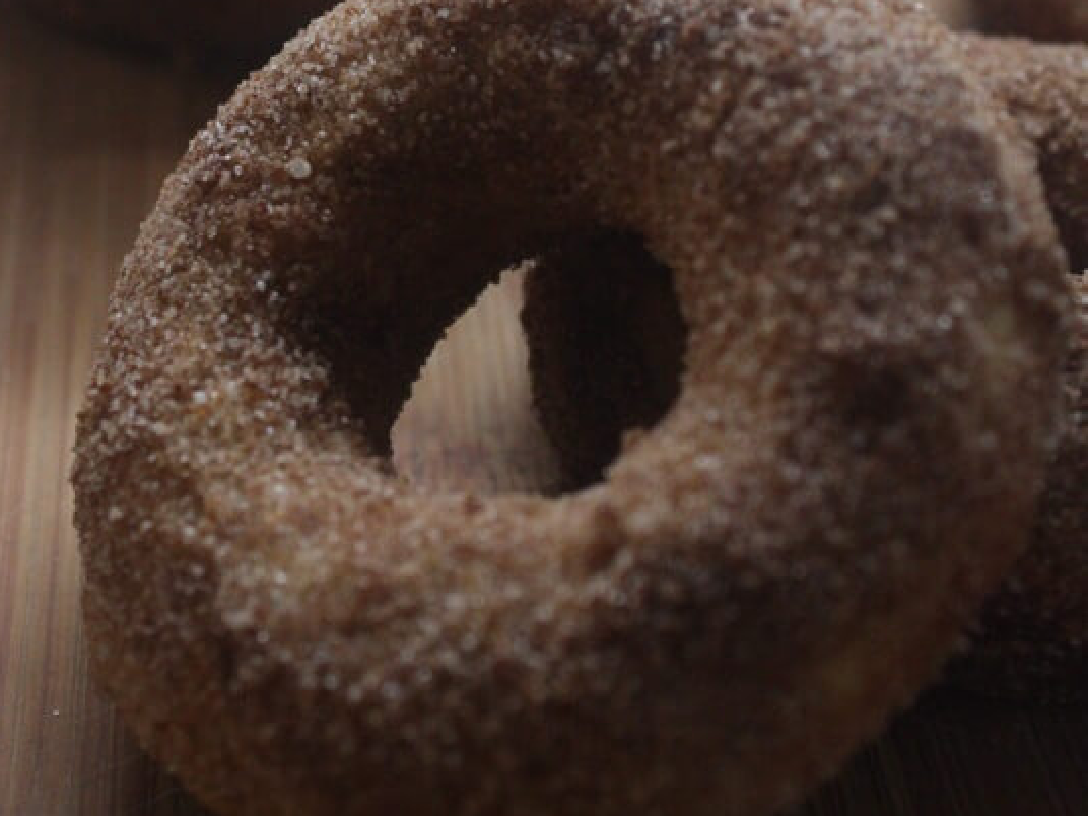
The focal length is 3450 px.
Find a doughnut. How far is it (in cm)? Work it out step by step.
Location: (699, 518)
Edge pixels: (187, 786), (942, 39)
Size in the image = √((942 - 187)² + (786 - 39)²) = 1062 px
Physical size ≈ 8.3 cm
Depth = focal length · physical size / size in the image = 3450 · 8.3 / 1062 = 27.0 cm
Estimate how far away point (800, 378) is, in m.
0.26
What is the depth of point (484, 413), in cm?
33.5
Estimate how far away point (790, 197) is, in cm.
27.1
